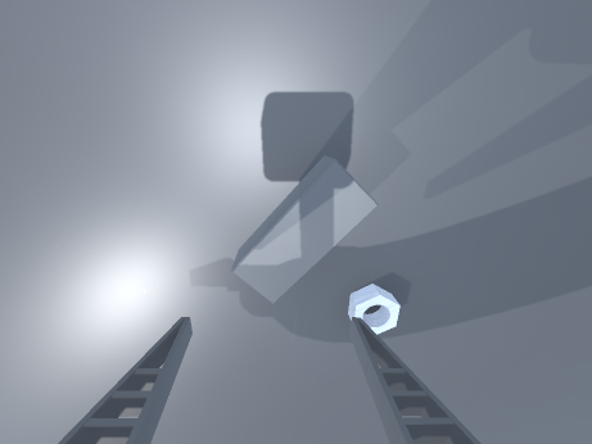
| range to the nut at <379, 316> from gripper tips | 9.6cm |
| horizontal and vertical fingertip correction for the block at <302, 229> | Right: 1.4cm and up: 2.7cm |
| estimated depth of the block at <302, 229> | 12.1cm |
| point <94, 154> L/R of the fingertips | Left |
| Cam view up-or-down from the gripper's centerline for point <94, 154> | Up |
